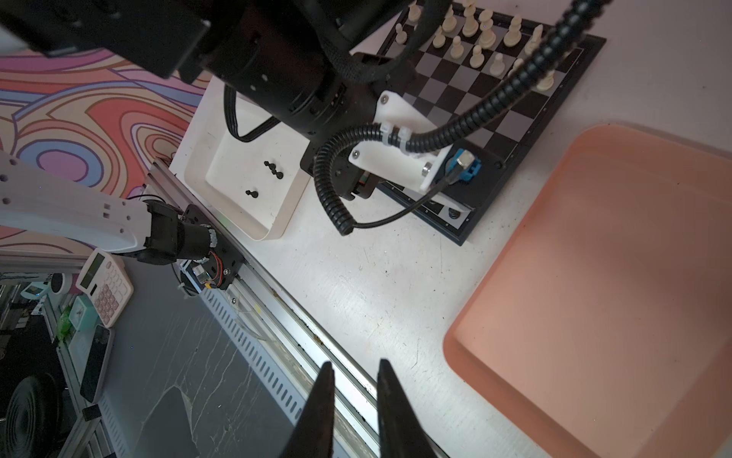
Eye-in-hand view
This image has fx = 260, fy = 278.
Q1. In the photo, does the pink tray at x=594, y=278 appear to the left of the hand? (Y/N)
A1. N.

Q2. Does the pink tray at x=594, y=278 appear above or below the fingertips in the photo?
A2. Above.

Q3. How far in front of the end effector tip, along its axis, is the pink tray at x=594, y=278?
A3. Approximately 14.4 centimeters.

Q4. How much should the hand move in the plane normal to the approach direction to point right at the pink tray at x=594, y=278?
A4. Right 24.4 centimeters, then down 6.9 centimeters.

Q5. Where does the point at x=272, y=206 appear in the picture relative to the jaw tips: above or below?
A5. Above.

